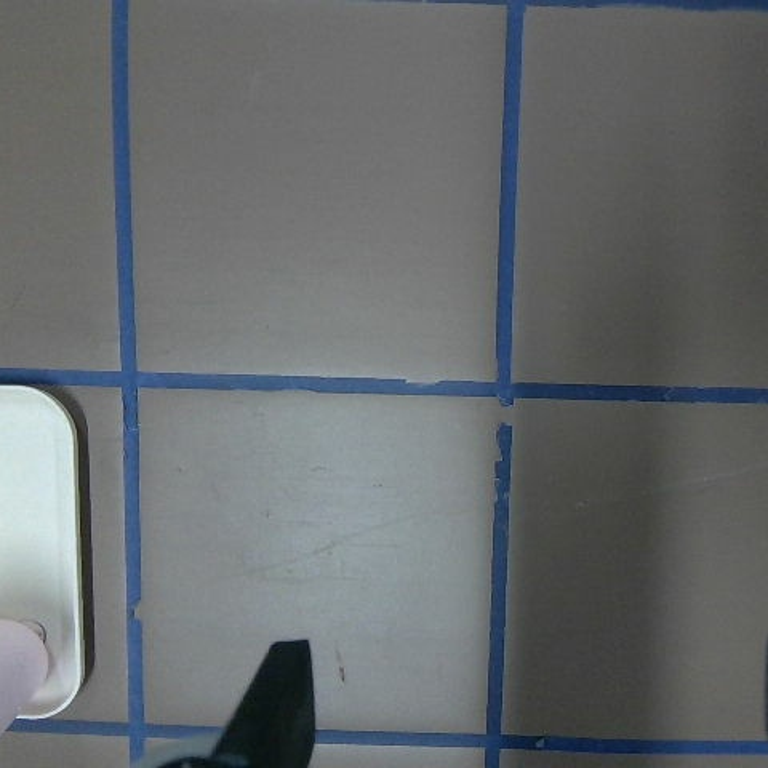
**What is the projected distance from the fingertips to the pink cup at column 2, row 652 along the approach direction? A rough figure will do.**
0.28 m

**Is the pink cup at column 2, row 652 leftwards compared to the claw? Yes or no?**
yes

